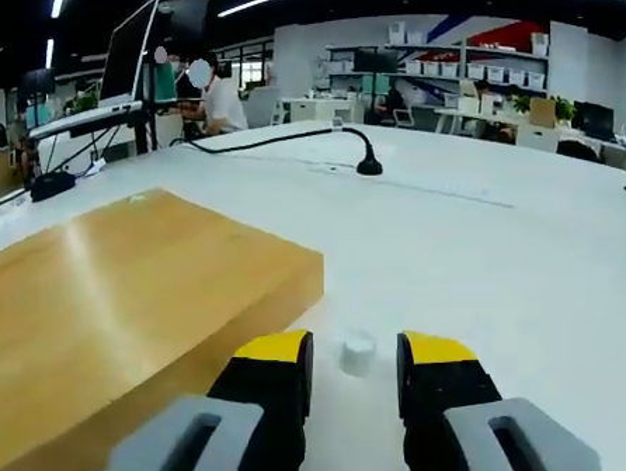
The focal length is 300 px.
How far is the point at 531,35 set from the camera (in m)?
2.84

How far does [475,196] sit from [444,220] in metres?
0.10

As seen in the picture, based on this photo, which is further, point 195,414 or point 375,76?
point 375,76

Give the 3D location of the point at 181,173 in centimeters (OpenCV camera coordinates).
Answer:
(-21.4, -9.2, 43.7)

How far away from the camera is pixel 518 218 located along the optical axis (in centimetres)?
25.7

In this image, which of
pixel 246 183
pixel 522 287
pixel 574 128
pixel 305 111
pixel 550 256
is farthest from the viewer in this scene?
pixel 305 111

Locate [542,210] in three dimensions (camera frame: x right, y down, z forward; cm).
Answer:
(26.9, -2.2, 27.3)

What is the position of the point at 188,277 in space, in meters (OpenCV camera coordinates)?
(-0.065, 0.023, 0.143)

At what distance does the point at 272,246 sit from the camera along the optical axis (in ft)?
0.57

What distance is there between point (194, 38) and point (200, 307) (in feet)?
6.30

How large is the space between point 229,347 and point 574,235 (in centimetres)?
31.7

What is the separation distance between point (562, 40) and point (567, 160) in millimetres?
4448

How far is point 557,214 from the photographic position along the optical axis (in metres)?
0.26

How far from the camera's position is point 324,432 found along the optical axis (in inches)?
3.84

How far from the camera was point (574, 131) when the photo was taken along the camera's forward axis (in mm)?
1793

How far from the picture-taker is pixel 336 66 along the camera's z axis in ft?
16.09

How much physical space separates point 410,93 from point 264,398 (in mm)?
5272

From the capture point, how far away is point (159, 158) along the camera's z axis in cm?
55.5

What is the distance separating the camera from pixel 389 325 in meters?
0.15

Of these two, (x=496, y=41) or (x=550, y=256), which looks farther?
(x=496, y=41)

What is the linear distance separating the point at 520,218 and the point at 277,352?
0.29m

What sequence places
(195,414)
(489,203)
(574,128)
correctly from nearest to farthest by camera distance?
1. (195,414)
2. (489,203)
3. (574,128)

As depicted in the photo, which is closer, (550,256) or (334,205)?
(550,256)
